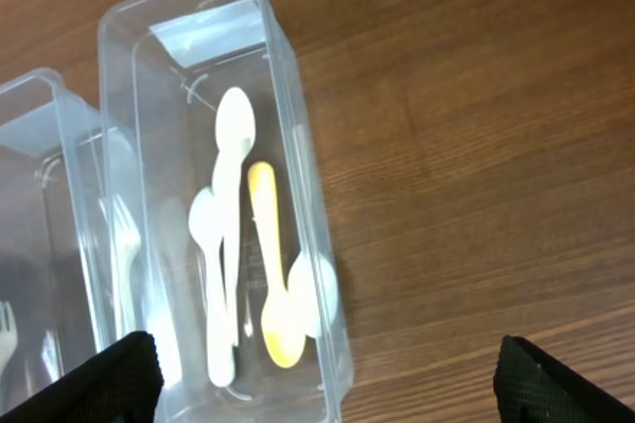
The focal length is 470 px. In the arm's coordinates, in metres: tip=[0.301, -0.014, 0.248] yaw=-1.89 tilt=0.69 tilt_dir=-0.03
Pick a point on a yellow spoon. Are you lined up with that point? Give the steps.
Yellow spoon: pixel (283, 335)
Going straight down, the gripper lands at: (409, 309)
Error right in the picture: about -0.091 m
Error up in the picture: about -0.021 m
Picture right, in the arm's axes = (cos(yaw), sin(yaw)) = (cos(-1.89), sin(-1.89)) = (-0.314, -0.949)
Picture up, in the arm's axes = (-sin(yaw), cos(yaw)) = (0.949, -0.314)
Move = error right * picture right + error up * picture up = -0.091 * (-0.314, -0.949) + (-0.021) * (0.949, -0.314) = (0.009, 0.093) m
Target = tip + move = (0.301, -0.014) + (0.009, 0.093) = (0.310, 0.079) m
Length of the move = sqrt(0.009^2 + 0.093^2) = 0.093 m
Lined up (within 0.02 m)? 0.093 >= 0.02, so no
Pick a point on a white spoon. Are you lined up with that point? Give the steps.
White spoon: pixel (204, 210)
Going straight down, the gripper lands at: (409, 309)
Error right in the picture: about -0.167 m
Error up in the picture: about 0.078 m
Picture right, in the arm's axes = (cos(yaw), sin(yaw)) = (cos(-1.89), sin(-1.89)) = (-0.314, -0.949)
Picture up, in the arm's axes = (-sin(yaw), cos(yaw)) = (0.949, -0.314)
Move = error right * picture right + error up * picture up = -0.167 * (-0.314, -0.949) + 0.078 * (0.949, -0.314) = (0.126, 0.134) m
Target = tip + move = (0.301, -0.014) + (0.126, 0.134) = (0.427, 0.120) m
Length of the move = sqrt(0.126^2 + 0.134^2) = 0.184 m
Lined up (within 0.02 m)? 0.184 >= 0.02, so no
